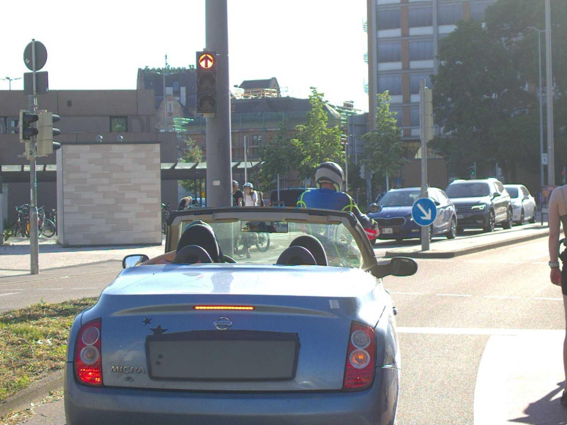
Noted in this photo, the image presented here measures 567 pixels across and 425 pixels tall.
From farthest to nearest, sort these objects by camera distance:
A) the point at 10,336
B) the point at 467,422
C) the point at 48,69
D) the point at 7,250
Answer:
the point at 7,250, the point at 48,69, the point at 10,336, the point at 467,422

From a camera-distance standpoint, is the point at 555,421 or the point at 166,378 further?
the point at 555,421

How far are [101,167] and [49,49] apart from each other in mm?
10045

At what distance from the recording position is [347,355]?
19.1ft

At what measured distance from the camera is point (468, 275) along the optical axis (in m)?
21.5

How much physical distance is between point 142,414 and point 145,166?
29188 mm

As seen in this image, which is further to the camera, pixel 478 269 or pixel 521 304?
pixel 478 269

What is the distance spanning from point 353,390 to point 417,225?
2636cm

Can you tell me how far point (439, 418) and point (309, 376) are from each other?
118 inches

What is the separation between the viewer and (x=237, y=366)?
5894 millimetres

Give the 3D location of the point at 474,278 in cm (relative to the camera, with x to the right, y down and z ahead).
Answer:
(311, 108, 2050)

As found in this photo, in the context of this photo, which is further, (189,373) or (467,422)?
(467,422)

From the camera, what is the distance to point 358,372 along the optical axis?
6173 millimetres

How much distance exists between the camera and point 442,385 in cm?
982

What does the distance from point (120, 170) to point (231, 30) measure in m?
18.6

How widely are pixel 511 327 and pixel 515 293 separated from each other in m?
4.45

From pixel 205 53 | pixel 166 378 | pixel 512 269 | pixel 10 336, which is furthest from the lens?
pixel 512 269

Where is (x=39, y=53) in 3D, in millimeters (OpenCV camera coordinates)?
(-4826, -3133, 24746)

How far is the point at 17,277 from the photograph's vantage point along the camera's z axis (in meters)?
23.3

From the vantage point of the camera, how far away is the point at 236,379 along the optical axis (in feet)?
19.2

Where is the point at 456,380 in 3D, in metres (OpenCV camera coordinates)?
(1.40, 1.35, 10.16)

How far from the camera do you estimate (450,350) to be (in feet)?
39.1

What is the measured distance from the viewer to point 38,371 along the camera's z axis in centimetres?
966
